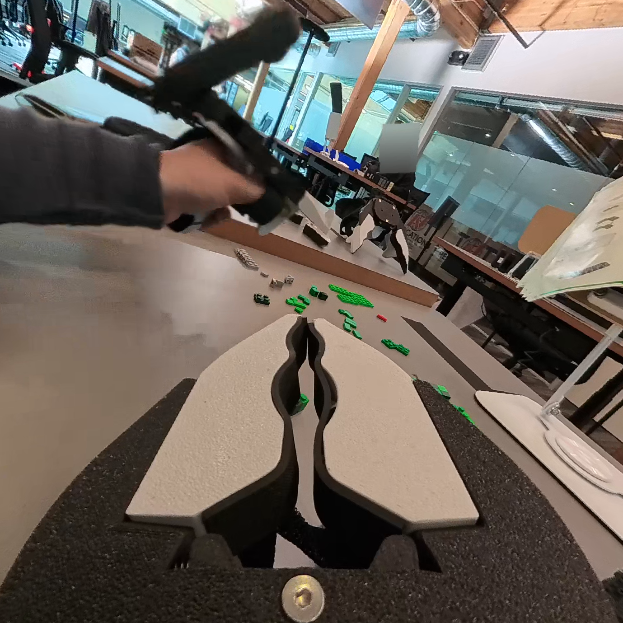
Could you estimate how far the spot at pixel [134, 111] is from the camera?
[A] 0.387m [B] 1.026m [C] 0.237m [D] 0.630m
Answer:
[B]
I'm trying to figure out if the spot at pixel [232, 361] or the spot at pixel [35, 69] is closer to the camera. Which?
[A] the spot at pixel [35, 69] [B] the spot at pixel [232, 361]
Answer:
[B]
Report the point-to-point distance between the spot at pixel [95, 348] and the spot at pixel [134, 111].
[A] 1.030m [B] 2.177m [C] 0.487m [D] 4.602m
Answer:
[A]
